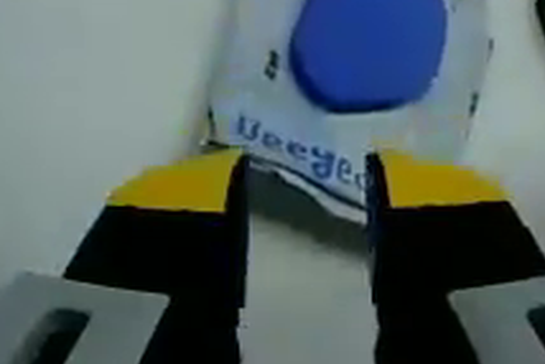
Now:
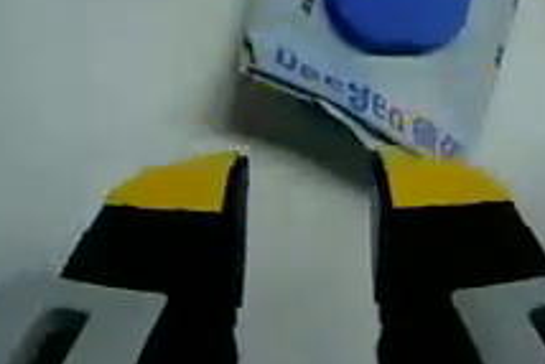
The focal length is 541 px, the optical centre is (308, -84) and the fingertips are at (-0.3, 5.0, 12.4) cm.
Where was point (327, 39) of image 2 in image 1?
[292, 102]
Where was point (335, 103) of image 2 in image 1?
[297, 171]
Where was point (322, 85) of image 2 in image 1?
[283, 153]
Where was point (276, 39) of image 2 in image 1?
[238, 108]
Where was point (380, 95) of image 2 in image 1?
[345, 159]
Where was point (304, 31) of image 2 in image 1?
[267, 97]
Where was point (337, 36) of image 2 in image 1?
[303, 97]
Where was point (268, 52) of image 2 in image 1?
[229, 122]
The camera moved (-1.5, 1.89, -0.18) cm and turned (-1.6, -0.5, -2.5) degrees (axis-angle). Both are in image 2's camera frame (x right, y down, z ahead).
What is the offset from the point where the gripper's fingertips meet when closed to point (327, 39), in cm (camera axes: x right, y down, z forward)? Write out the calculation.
In image 1: (292, 102)
Lens distortion: too large to triangulate
Depth ≈ 21.3 cm
Right of the camera = (x - centre x) · depth / focal length = (327 - 308) · 21.3 / 541 = 0.7 cm
Down from the camera = (y - centre y) · depth / focal length = (39 - (-84)) · 21.3 / 541 = 4.8 cm
Offset = (right, down, depth) - fingertips = (0.7, 4.8, 21.3) - (-0.3, 5.0, 12.4) = (1.0, -0.2, 8.9) cm
Would closing now pinch that exact spot? no
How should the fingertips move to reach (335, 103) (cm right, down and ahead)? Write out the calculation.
In image 1: (297, 171)
Lens distortion: too large to triangulate
Depth ≈ 17.7 cm
Right of the camera ≈ 0.9 cm
Down from the camera ≈ 6.4 cm
Offset = (right, down, depth) - fingertips = (0.9, 6.4, 17.7) - (-0.3, 5.0, 12.4) = (1.2, 1.4, 5.3) cm
Would closing now pinch that exact spot? no
